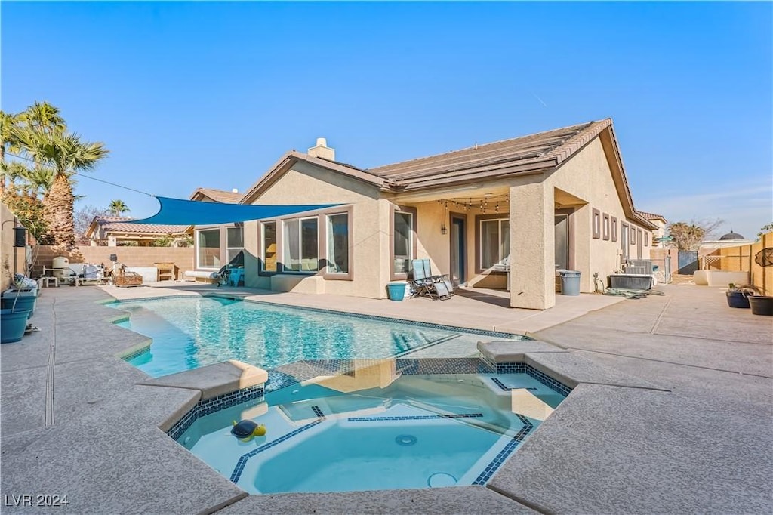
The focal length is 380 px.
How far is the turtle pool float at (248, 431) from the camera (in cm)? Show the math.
Opposite edges: (230, 429), (266, 429)
True size ≈ 35.2 cm
Size in the image = 266 − 230 = 36 px
Distance = focal length × true size / size in the image = 380 × 35.2 / 36 = 371.6 cm
